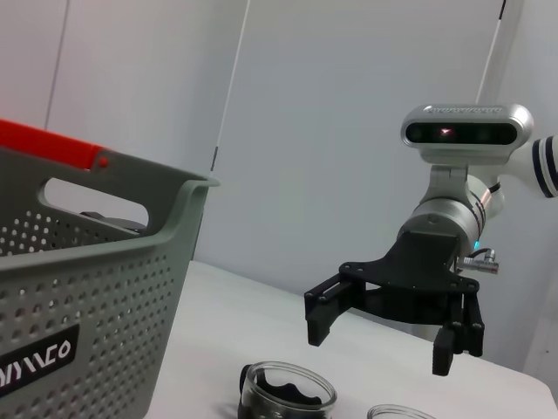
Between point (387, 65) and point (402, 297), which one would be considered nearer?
point (402, 297)

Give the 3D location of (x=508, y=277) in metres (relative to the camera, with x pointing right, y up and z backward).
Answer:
(0.395, -0.108, -0.901)

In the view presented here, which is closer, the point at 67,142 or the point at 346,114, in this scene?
the point at 67,142

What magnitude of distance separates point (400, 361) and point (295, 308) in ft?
0.582

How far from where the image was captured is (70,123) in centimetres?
59.1

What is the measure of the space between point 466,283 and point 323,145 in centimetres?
52.5

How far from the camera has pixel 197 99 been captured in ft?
2.729

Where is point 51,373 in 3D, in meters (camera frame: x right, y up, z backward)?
(-0.111, -0.080, -0.268)

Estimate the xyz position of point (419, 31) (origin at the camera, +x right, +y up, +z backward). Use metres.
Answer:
(0.222, 0.276, -0.815)

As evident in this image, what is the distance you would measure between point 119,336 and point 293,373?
0.732ft

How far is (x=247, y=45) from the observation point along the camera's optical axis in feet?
2.936

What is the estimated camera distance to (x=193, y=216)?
1.205 feet

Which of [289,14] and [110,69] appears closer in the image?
[110,69]

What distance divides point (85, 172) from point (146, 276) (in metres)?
0.165

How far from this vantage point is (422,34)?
0.815 metres

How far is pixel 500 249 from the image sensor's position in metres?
0.877

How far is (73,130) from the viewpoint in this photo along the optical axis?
598 millimetres

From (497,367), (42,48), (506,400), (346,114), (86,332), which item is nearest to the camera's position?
(86,332)

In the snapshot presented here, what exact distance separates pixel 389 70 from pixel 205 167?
337mm

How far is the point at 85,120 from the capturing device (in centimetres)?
61.3

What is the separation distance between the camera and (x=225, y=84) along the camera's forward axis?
0.904 meters

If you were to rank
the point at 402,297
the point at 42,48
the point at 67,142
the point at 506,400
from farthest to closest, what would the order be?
the point at 506,400, the point at 42,48, the point at 67,142, the point at 402,297

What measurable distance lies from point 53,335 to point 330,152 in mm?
651
